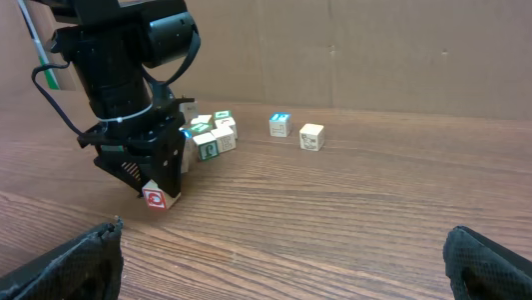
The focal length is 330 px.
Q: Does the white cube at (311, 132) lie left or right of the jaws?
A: right
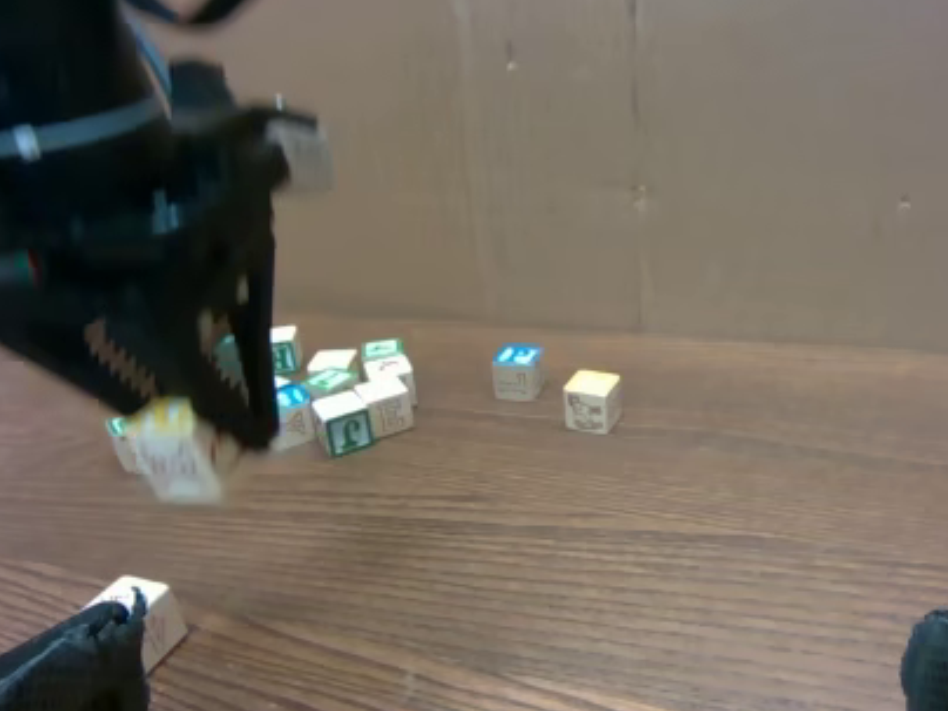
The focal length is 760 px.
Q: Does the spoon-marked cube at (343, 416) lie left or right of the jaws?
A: left
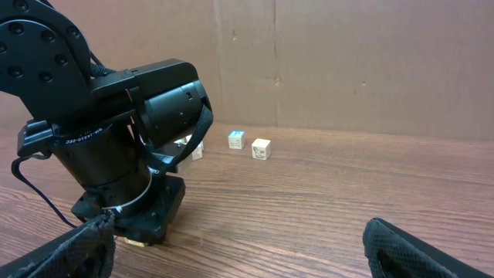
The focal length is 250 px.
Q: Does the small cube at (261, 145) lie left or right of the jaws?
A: right
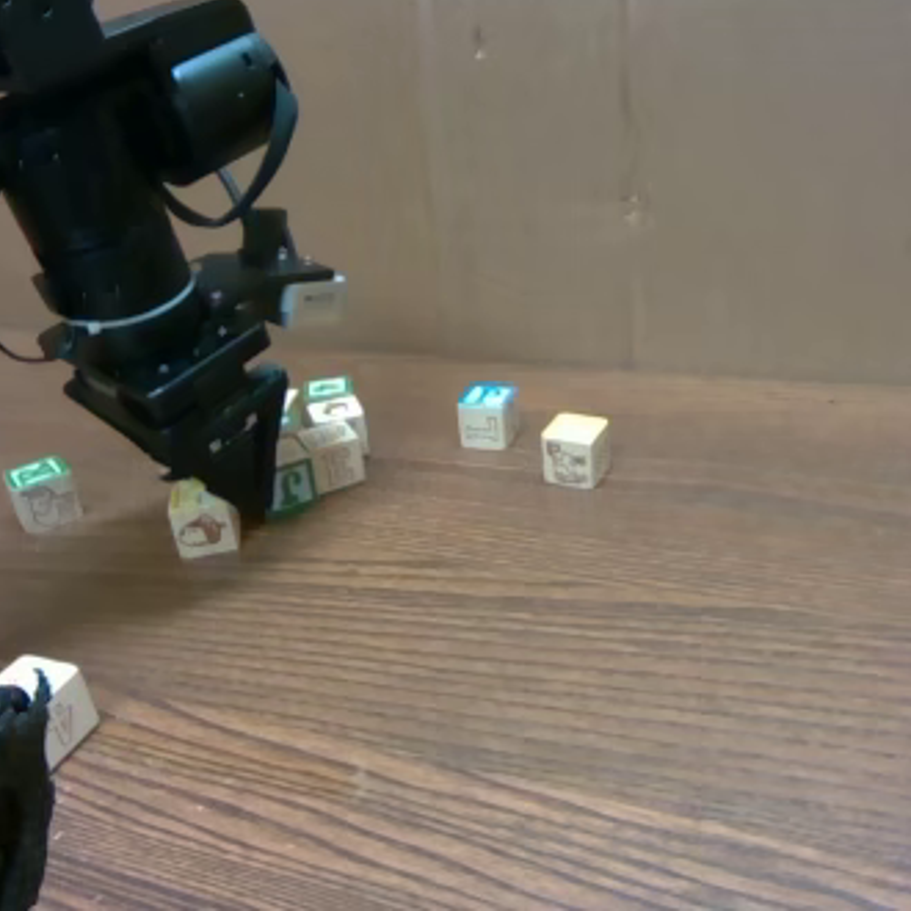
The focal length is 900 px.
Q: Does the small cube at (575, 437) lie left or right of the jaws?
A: right
